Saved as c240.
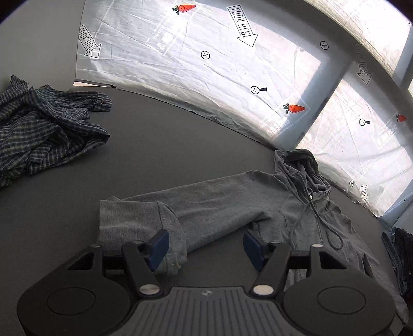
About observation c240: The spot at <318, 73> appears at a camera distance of 44.1 centimetres.
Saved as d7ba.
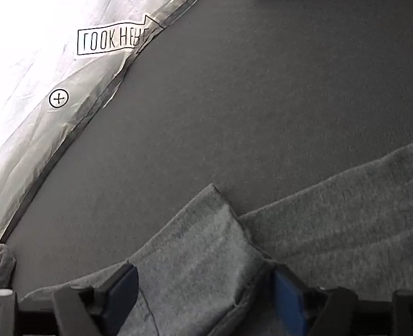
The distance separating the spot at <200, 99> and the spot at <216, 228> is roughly 14.1 centimetres.
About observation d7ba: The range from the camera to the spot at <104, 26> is 46.3 centimetres.
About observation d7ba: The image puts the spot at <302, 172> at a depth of 19.3 centimetres.
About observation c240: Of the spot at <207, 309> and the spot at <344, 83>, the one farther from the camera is the spot at <344, 83>.
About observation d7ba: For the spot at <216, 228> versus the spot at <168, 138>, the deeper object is the spot at <168, 138>.
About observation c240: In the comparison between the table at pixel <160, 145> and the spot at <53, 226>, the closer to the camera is the spot at <53, 226>.
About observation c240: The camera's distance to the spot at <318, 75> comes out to 44.4 centimetres.
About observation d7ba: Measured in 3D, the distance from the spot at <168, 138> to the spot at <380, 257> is 21.1 centimetres.
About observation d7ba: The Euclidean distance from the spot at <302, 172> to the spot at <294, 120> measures 4.1 centimetres.
